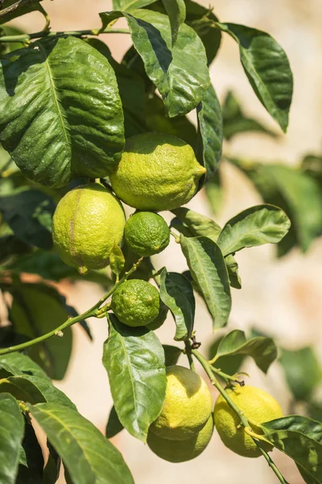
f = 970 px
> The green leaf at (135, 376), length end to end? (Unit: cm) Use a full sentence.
Measured along its longest side, the green leaf at (135, 376) is about 10.7 centimeters.
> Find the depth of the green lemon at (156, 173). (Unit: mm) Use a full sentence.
The green lemon at (156, 173) lies at roughly 823 millimeters from the camera.
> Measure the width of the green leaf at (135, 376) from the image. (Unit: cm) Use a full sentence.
For the green leaf at (135, 376), the width is 4.6 centimeters.
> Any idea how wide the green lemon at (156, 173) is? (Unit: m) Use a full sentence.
A gripper closing on the green lemon at (156, 173) needs an opening of about 0.066 meters.
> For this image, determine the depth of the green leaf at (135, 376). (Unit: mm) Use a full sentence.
Looking through the camera, the green leaf at (135, 376) is about 800 millimeters away.
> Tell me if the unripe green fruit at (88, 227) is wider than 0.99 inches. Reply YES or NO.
YES
